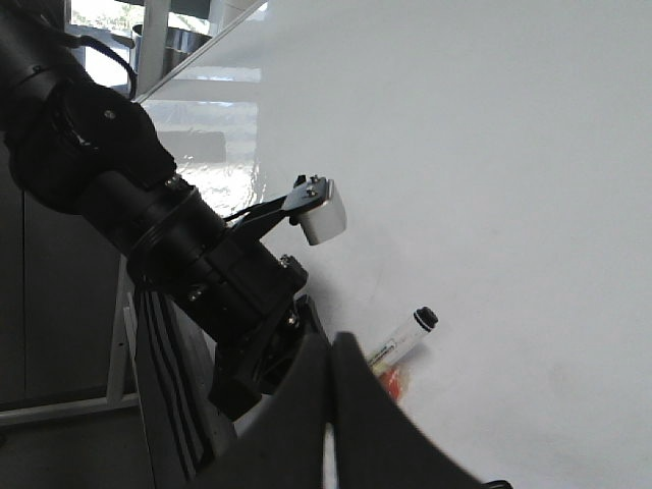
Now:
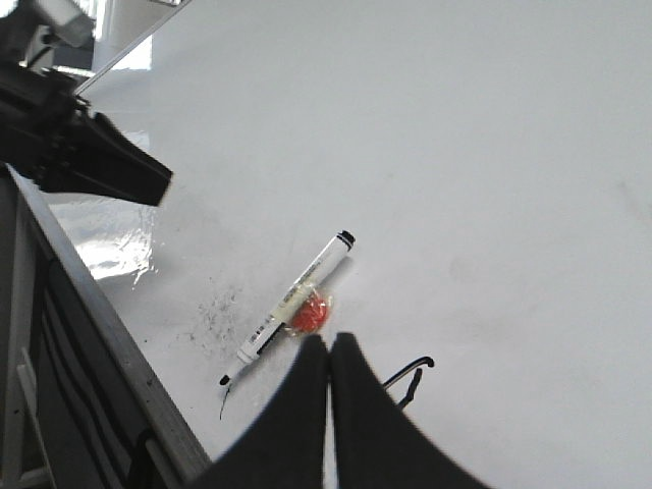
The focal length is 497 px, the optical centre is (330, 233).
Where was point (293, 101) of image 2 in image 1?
[400, 113]
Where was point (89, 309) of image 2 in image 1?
[175, 311]
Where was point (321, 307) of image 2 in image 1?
[397, 381]
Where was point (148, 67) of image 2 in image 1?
[261, 39]
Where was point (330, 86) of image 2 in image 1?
[443, 101]
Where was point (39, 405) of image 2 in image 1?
[137, 351]
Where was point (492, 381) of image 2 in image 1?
out of view
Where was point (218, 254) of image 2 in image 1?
hidden
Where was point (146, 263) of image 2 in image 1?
hidden
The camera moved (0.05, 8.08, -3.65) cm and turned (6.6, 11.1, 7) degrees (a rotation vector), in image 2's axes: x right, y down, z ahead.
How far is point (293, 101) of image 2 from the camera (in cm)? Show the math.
Match in image 1: (400, 113)
Lens distortion: small
Without the rotation = (400, 113) rotated by (-6.6, -11.1, -7) degrees = (292, 171)
Shift in y = 171 - 101 = 70 px
Pixels from centre = 171 - 233 = -62 px
Depth = (focal length * move down - pixels from centre * move ahead) / shift = (497 * 8.08 - (-62) * (-3.65)) / 70 = (4015.76 - 226.3) / 70 = 3789.46 / 70 = 54.1 cm
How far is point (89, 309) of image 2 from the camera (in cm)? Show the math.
Match in image 1: (175, 311)
Lens distortion: small
Without the rotation = (175, 311) rotated by (-6.6, -11.1, -7) degrees = (71, 407)
Shift in y = 407 - 309 = 98 px
Pixels from centre = 407 - 233 = 174 px
Depth = (focal length * move down - pixels from centre * move ahead) / shift = (497 * 8.08 - 174 * (-3.65)) / 98 = (4015.76 - (-635.1)) / 98 = 4650.86 / 98 = 47.5 cm
